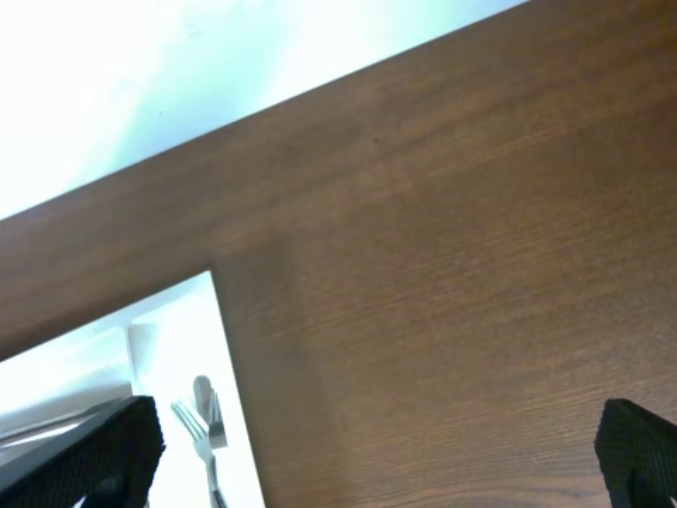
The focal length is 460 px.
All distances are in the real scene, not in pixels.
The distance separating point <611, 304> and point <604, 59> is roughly 22 cm.
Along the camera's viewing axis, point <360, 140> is 45 cm out.
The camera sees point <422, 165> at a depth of 42 cm.
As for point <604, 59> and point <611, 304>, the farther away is point <604, 59>.
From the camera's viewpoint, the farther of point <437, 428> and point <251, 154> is point <251, 154>.
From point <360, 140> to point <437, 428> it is 27 cm.
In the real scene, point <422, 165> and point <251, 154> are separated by 18 cm, point to point.
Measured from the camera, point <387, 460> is 36 cm away.
